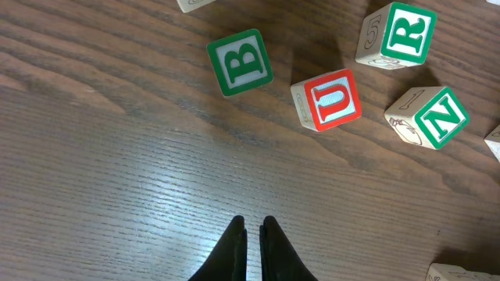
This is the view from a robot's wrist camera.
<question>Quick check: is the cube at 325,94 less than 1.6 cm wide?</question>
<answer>No.</answer>
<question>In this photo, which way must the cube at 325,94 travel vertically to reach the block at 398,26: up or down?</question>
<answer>Up.</answer>
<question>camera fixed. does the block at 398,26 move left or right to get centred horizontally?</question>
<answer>Left.</answer>
